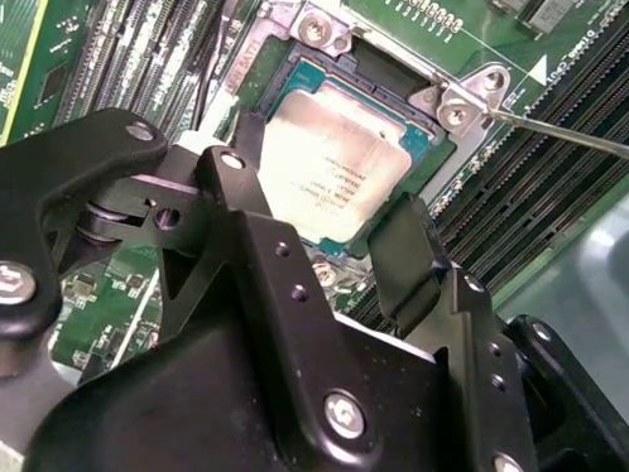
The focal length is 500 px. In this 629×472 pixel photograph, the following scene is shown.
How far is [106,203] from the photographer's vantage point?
0.10m

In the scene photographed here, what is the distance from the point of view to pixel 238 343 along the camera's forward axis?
0.07m

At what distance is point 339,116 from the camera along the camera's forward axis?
0.14m

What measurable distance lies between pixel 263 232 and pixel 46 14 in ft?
0.22

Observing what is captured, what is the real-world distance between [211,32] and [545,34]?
9.0 centimetres

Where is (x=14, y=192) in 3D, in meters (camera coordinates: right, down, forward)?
(-0.046, -0.007, 0.073)

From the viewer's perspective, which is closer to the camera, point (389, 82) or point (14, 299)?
point (14, 299)

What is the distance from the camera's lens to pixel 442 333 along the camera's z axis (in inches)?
4.18

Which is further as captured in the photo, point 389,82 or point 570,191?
point 570,191

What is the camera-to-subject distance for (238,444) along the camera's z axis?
0.205 ft

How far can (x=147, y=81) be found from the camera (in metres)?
0.14

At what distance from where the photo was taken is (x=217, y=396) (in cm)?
6.6

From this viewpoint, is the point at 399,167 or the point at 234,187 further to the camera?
the point at 399,167

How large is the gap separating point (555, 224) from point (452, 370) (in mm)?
98

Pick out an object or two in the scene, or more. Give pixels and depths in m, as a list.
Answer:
- cpu [337,165]: 0.149 m
- socket [392,72]: 0.140 m

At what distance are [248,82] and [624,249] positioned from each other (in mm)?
130

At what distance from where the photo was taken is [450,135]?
0.15 metres

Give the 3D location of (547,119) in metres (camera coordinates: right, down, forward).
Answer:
(0.067, -0.034, 0.145)
